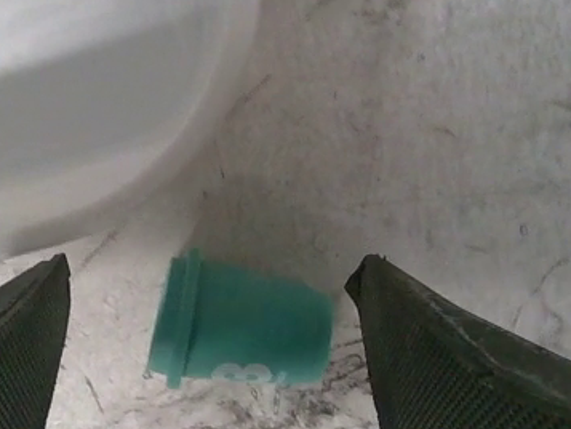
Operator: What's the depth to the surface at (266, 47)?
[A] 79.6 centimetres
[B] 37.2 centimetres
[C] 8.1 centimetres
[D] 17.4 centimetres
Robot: [D]
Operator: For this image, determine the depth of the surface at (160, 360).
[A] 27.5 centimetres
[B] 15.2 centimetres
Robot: [B]
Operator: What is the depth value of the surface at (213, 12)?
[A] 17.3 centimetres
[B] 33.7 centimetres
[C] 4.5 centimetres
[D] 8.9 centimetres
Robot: [A]
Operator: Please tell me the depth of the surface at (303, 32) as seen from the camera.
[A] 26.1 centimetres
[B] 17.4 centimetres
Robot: [B]
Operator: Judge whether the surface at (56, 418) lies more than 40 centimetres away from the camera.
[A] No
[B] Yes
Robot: [A]
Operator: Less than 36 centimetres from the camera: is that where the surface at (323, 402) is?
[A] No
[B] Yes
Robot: [B]
